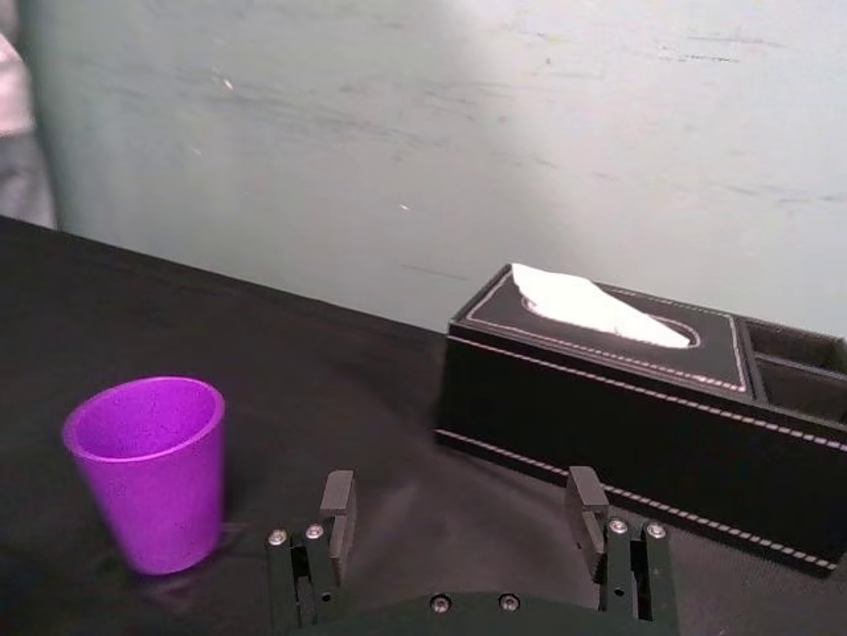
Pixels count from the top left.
Figure out the length of the purple cup. Measure in cm. Return JSON.
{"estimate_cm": 9.7}
Q: distance between the black tissue box at column 635, row 399 and the purple cup at column 150, row 469? Measure in cm. Return JSON.
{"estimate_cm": 24.3}
Depth-wise, the purple cup or the black tissue box: which comes first? Return JSON.
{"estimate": "purple cup"}
